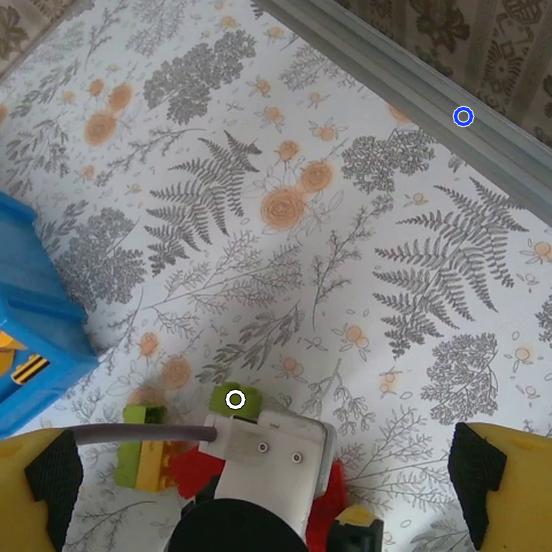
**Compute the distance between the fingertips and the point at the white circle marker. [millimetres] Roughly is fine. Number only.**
260

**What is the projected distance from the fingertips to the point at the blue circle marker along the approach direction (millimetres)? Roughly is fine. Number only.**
333

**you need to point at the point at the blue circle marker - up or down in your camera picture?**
up

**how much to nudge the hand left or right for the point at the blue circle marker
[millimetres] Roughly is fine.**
right by 177

